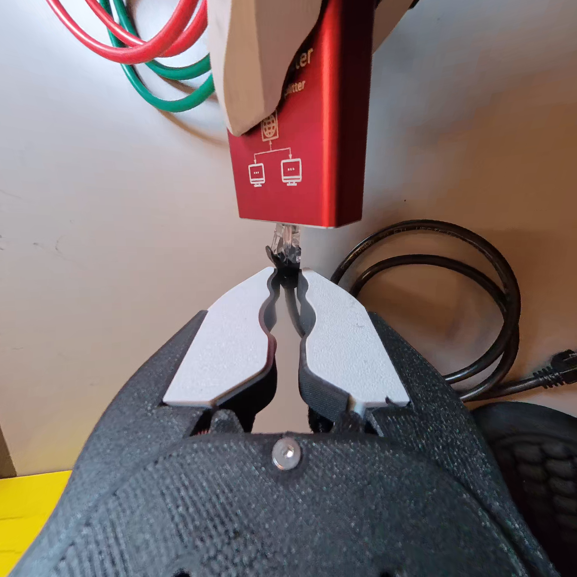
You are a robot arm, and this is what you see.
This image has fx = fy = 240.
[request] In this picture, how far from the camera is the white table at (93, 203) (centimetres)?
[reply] 18.7 centimetres
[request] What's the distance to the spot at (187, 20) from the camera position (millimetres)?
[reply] 109 millimetres
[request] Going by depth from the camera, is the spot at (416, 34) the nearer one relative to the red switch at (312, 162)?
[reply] no
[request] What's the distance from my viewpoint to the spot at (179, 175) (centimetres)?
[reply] 17.1 centimetres
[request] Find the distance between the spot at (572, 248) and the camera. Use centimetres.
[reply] 14.3 centimetres
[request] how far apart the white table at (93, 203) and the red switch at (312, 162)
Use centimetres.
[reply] 19.2 centimetres
